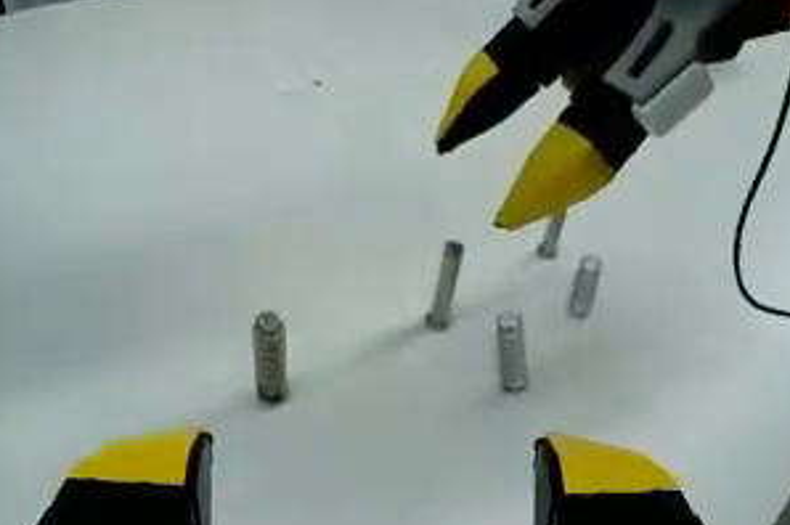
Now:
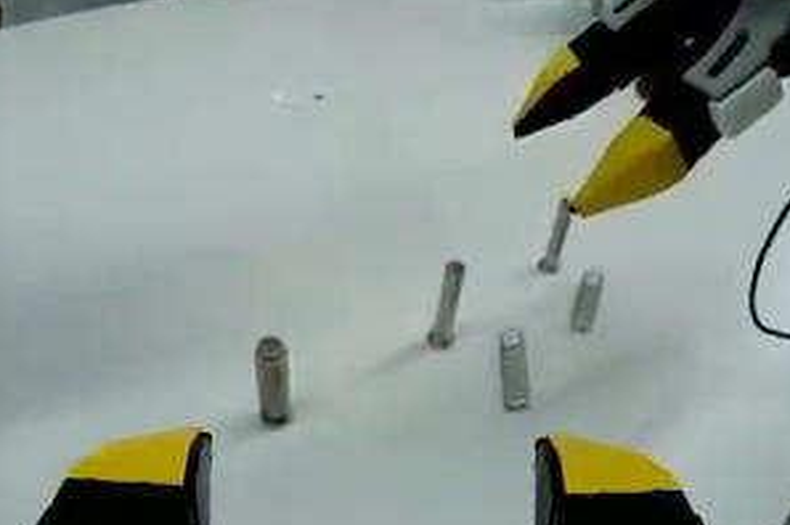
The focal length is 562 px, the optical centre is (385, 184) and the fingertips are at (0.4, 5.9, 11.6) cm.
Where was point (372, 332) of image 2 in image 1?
[369, 312]
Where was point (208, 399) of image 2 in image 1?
[206, 371]
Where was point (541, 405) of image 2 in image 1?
[539, 389]
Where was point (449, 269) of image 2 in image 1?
[447, 249]
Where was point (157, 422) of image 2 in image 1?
[156, 410]
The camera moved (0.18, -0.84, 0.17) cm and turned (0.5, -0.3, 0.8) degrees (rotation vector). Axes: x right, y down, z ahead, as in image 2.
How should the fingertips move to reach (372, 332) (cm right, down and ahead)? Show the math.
Match in image 1: (369, 312)
Lens distortion: small
Without the rotation = (369, 312) rotated by (-0.5, 0.3, -0.8) degrees = (374, 317)
Disparity in y = 317 − 332 = -15 px
Pixels from centre = 317 − 184 = 133 px
Depth = (focal length × move down − pixels from centre × move ahead) ÷ disparity = (562 × (-0.84) − 133 × 0.17) ÷ (-15) = (-472.08 − 22.61) ÷ (-15) = -494.69 ÷ (-15) = 33.0 cm
Right of the camera ≈ -0.8 cm
Down from the camera ≈ 8.9 cm
Offset = (right, down, depth) − fingertips = (-0.8, 8.9, 33.0) − (0.4, 5.9, 11.6) = (-1.2, 3.0, 21.4) cm
If I closed now, would that point be between the fingertips? no
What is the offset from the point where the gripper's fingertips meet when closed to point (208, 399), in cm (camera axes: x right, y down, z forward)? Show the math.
Match in image 1: (206, 371)
Lens distortion: too large to triangulate
Estimated depth ≈ 27.7 cm
Right of the camera ≈ -9.6 cm
Down from the camera ≈ 11.6 cm
Offset = (right, down, depth) − fingertips = (-9.6, 11.6, 27.7) − (0.4, 5.9, 11.6) = (-10.0, 5.7, 16.1) cm
If I closed now, would that point be between the fingertips? no
